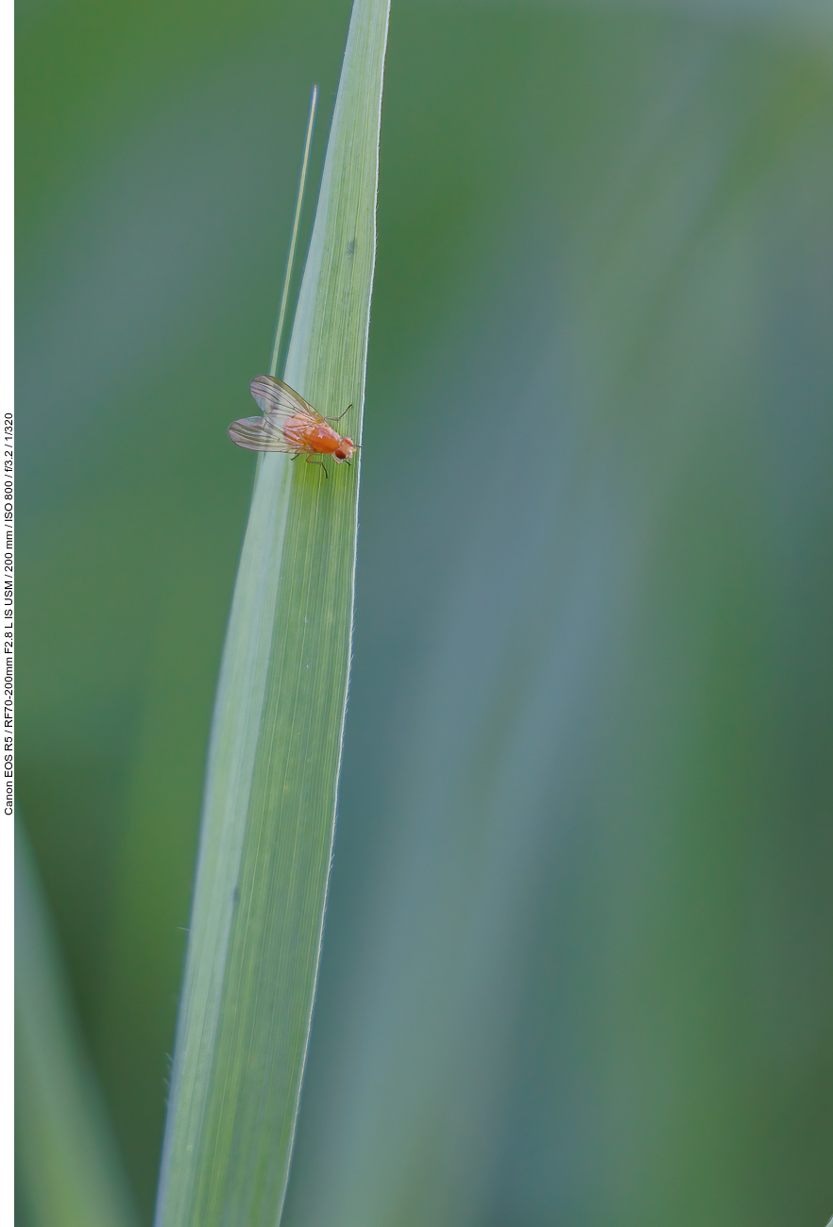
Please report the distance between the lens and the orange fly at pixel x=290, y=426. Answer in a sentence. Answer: The distance from the camera to the orange fly at pixel x=290, y=426 comes out to 4.8 cm.
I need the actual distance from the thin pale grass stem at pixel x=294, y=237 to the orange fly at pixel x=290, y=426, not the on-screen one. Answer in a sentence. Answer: Measured in 3D, the distance from the thin pale grass stem at pixel x=294, y=237 to the orange fly at pixel x=290, y=426 is 1.1 cm.
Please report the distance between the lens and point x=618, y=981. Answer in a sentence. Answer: From the look of it, point x=618, y=981 is 6.3 cm from the camera.
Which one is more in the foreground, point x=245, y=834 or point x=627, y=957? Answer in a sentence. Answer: Between point x=627, y=957 and point x=245, y=834, the nearer to the camera turns out to be point x=245, y=834.
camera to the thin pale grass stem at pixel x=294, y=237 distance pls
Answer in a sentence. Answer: The depth of the thin pale grass stem at pixel x=294, y=237 is 4.5 cm.
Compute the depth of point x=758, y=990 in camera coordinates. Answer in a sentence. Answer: The distance between the lens and point x=758, y=990 is 6.4 cm.
